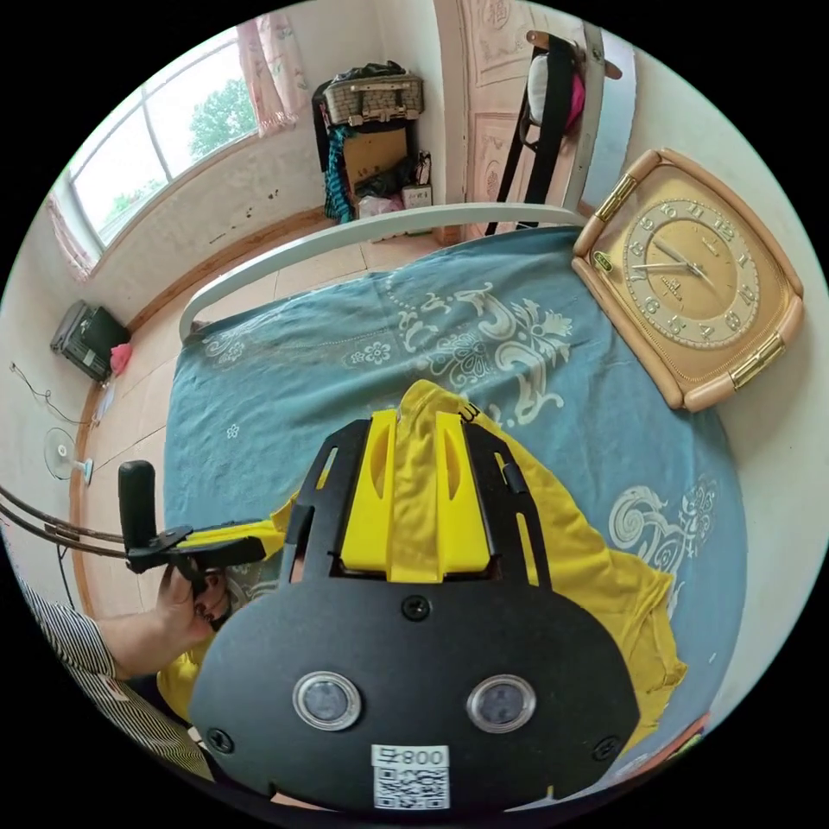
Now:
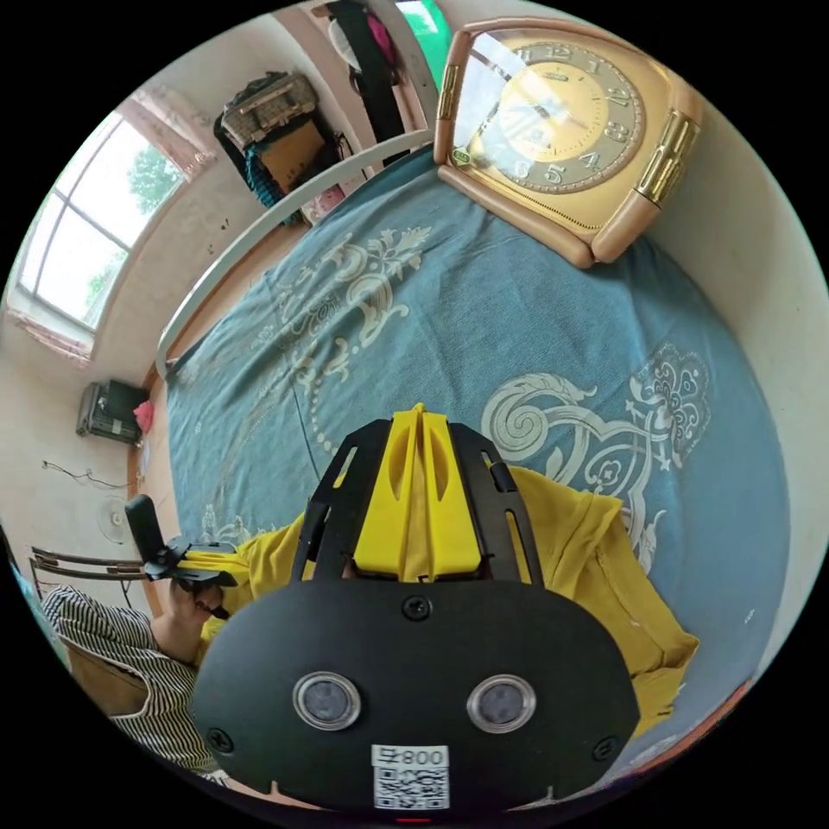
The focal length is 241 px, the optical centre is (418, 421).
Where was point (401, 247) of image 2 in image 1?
[548, 329]
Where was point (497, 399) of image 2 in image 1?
[620, 502]
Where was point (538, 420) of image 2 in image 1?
[639, 520]
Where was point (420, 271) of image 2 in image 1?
[569, 365]
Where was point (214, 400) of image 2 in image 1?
[271, 404]
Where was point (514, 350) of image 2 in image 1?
[632, 464]
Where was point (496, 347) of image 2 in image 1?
[622, 460]
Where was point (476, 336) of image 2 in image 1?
[611, 446]
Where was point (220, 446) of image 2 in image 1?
[279, 473]
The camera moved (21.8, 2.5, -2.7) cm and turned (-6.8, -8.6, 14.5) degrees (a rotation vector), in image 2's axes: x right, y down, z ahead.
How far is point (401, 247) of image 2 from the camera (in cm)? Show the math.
Same point in image 1: (548, 329)
Lens distortion: too large to triangulate
Depth ≈ 29.3 cm
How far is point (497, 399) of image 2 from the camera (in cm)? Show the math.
Same point in image 1: (620, 502)
Lens distortion: too large to triangulate
Depth ≈ 21.7 cm
